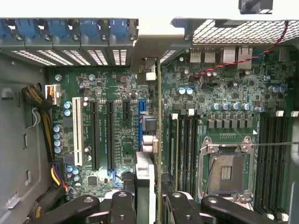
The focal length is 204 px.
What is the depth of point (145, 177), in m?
0.126
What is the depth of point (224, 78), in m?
0.263
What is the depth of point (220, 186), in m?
0.278
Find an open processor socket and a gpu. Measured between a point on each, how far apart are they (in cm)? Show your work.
Open processor socket: pixel (225, 170), depth ≈ 27.7 cm
Gpu: pixel (146, 172), depth ≈ 13.0 cm
Difference across the image ≈ 12.4 cm
Depth difference = 27.7 - 13.0 = 14.7 cm
Distance = √(difference across the image² + depth difference²) = √(12.4² + 14.7²) = 19.2 cm
